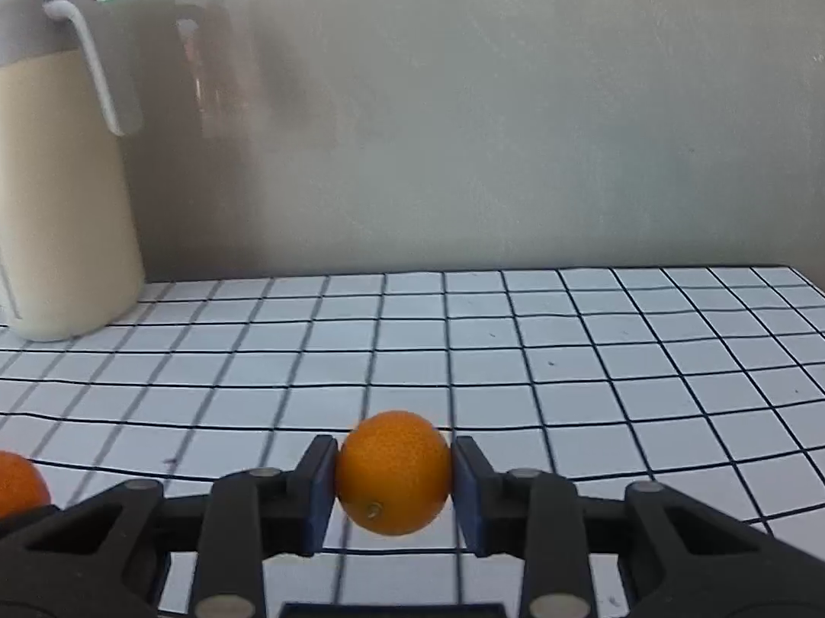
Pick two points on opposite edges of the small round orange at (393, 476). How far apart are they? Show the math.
Real span ≈ 3.0 cm
Endpoints: (393, 411), (393, 535)
Apparent span = 535 - 411 = 124 px
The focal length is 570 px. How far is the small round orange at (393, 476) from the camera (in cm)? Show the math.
Depth = focal length * real span / apparent span = 570 * 3.0 / 124 = 13.8 cm
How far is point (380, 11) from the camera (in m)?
0.412
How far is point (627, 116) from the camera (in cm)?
43.6
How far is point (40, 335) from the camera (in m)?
0.388
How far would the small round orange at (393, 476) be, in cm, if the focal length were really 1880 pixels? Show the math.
Depth = focal length * real span / apparent span = 1880 * 3.0 / 124 = 45.5 cm
